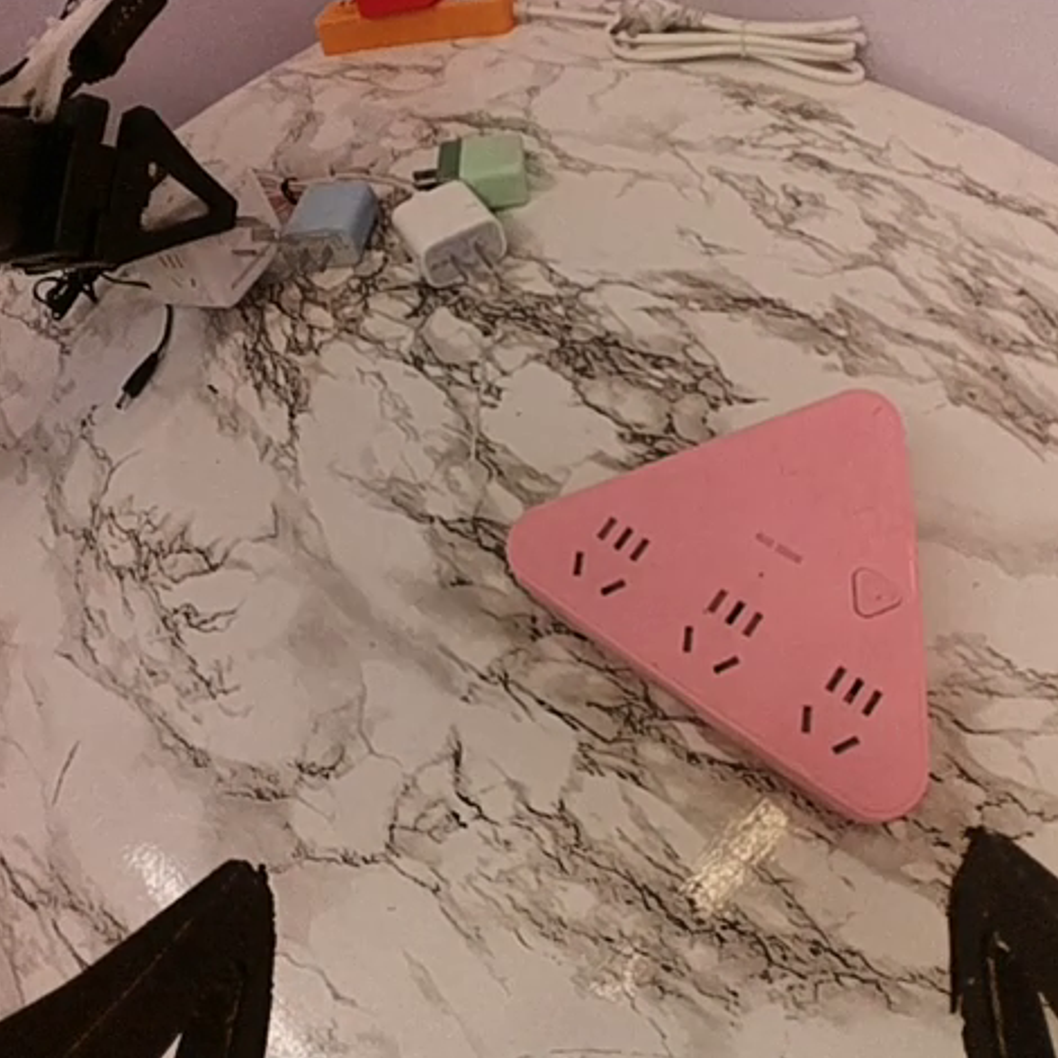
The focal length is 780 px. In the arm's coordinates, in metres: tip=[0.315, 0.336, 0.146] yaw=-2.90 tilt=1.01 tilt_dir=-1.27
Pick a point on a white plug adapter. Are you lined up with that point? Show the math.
White plug adapter: pixel (455, 237)
Where the gripper would land if lowered vertically: (644, 932)
Offset right in the picture ≈ -0.072 m
Offset up in the picture ≈ 0.284 m
Picture right, in the arm's axes = (cos(yaw), sin(yaw)) = (cos(-2.90), sin(-2.90)) = (-0.971, -0.239)
Picture up, in the arm's axes = (-sin(yaw), cos(yaw)) = (0.239, -0.971)
Move = offset right × picture right + offset up × picture up = -0.072 × (-0.971, -0.239) + 0.284 × (0.239, -0.971) = (0.138, -0.259) m
Target = tip + move = (0.315, 0.336) + (0.138, -0.259) = (0.453, 0.077) m
Length of the move = √(0.138² + (-0.259)²) = 0.293 m
Lined up (within 0.02 m)? 0.293 ≥ 0.02, so no
